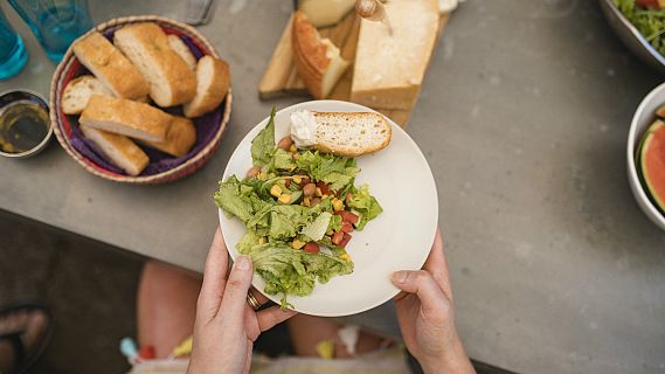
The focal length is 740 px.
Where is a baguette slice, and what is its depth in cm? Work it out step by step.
Pixel: (343, 132)
Edges: (291, 129), (392, 136)
Span in the image = √((392 - 291)² + (136 - 129)²) = 101 px
Physical span ≈ 12.1 cm
Depth = focal length · physical span / span in the image = 740 · 12.1 / 101 = 88.7 cm
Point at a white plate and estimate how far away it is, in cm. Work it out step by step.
Pixel: (376, 236)
Edges: (318, 101), (388, 299)
Span in the image = √((388 - 318)² + (299 - 101)²) = 210 px
Physical span ≈ 25.4 cm
Depth = focal length · physical span / span in the image = 740 · 25.4 / 210 = 89.5 cm
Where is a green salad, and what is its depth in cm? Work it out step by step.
Pixel: (296, 214)
Edges: (270, 113), (312, 289)
Span in the image = √((312 - 270)² + (289 - 113)²) = 181 px
Physical span ≈ 21.0 cm
Depth = focal length · physical span / span in the image = 740 · 21.0 / 181 = 85.9 cm
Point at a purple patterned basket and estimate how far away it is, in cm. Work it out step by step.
Pixel: (158, 158)
Edges: (50, 106), (226, 123)
Span in the image = √((226 - 50)² + (123 - 106)²) = 177 px
Physical span ≈ 21.9 cm
Depth = focal length · physical span / span in the image = 740 · 21.9 / 177 = 91.6 cm
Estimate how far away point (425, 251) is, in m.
0.878
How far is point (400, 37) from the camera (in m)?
0.999
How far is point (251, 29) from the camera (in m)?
1.053
